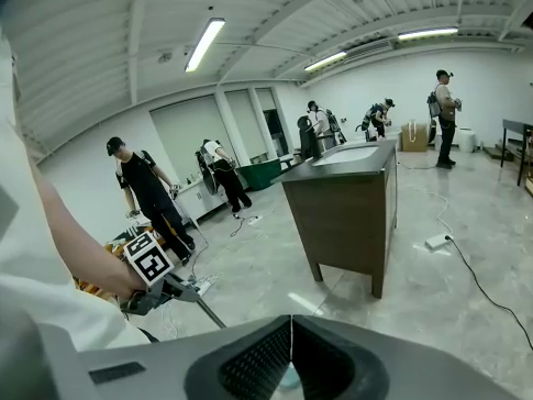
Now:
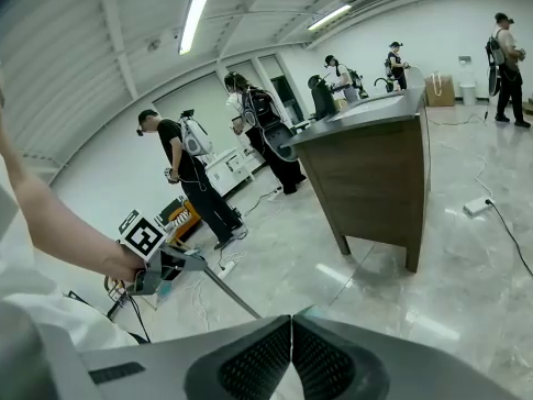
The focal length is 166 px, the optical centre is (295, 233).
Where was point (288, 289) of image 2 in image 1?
[263, 311]
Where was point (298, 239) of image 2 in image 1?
[274, 264]
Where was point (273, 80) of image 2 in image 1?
[265, 112]
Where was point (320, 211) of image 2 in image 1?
[297, 240]
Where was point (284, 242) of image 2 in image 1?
[260, 267]
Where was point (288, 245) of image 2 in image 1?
[264, 270]
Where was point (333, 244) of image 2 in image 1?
[307, 271]
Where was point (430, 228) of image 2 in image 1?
[394, 260]
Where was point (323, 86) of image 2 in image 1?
[312, 133]
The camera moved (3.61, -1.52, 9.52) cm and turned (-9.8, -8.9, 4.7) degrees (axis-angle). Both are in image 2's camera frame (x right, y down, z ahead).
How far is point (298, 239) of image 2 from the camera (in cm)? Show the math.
Same point in image 1: (274, 264)
Lens distortion: small
With the camera's turn undone = (274, 264) rotated by (9.8, 8.9, -4.7) degrees = (301, 236)
Shift in x = 301 − 298 = 3 px, too small to triangulate
Depth by eye ≈ 136.6 cm
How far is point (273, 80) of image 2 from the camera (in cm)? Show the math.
Same point in image 1: (265, 112)
Lens distortion: too large to triangulate
Depth by eye ≈ 330.6 cm
